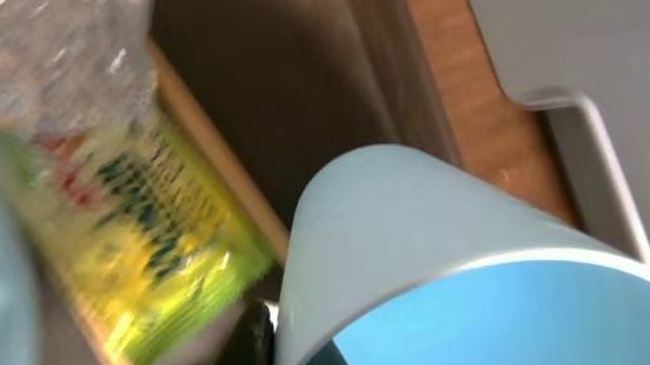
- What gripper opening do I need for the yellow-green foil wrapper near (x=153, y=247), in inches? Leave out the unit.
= 2.2
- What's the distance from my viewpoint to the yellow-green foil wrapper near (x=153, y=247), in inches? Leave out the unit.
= 5.2
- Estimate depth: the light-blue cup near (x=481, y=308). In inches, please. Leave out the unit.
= 4.2
